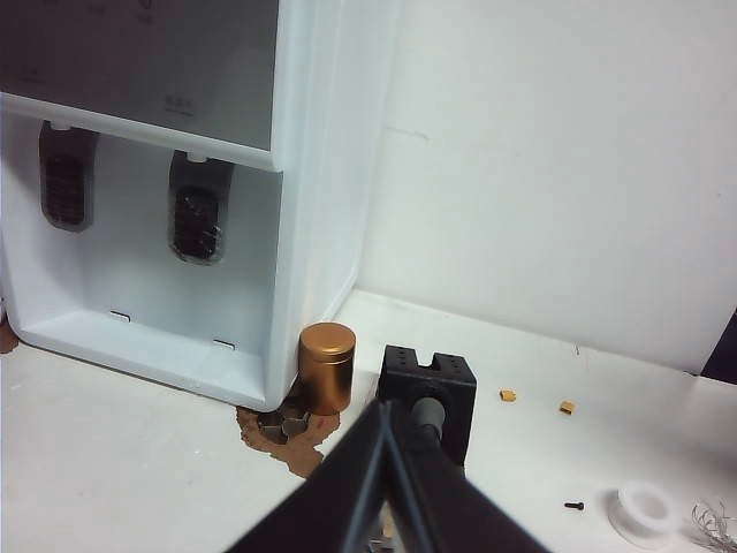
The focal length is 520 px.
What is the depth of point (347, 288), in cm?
58.9
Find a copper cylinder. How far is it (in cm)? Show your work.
Position in the image: (326, 342)
Endpoints: (320, 413), (329, 323)
Apparent size = √((329 - 320)² + (413 - 323)²) = 90 px
Physical size ≈ 7.6 cm
Depth = focal length × physical size / apparent size = 520 × 7.6 / 90 = 43.9 cm
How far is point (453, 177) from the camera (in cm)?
56.8
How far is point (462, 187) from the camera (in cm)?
57.0
